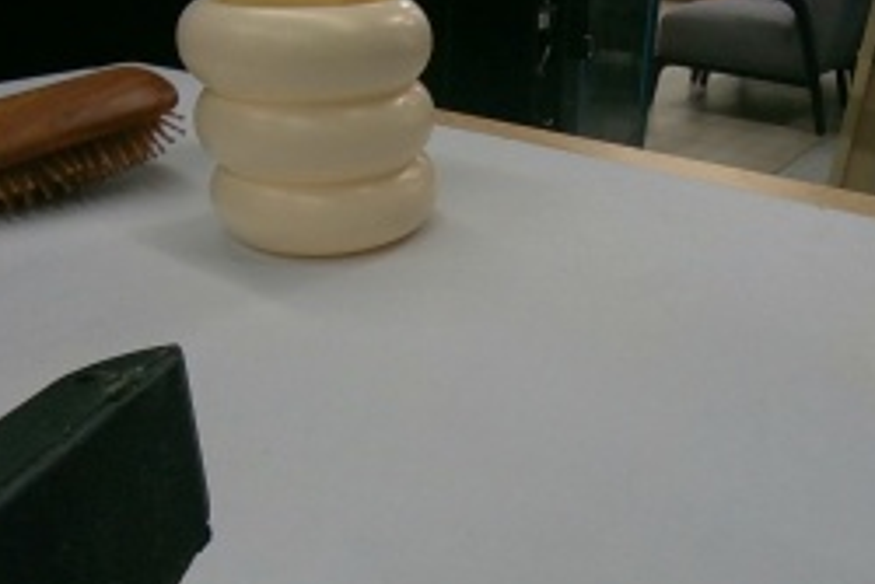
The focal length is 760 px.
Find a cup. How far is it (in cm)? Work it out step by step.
Position in the image: (306, 120)
Opposite edges: (197, 120), (432, 120)
Apparent size = 432 - 197 = 235 px
Physical size ≈ 9.7 cm
Depth = focal length · physical size / apparent size = 760 · 9.7 / 235 = 31.4 cm
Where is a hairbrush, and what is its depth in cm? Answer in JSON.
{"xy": [1, 134], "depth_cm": 35.1}
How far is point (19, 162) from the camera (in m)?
0.361
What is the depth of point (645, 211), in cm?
39.4
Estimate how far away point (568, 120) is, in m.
1.709
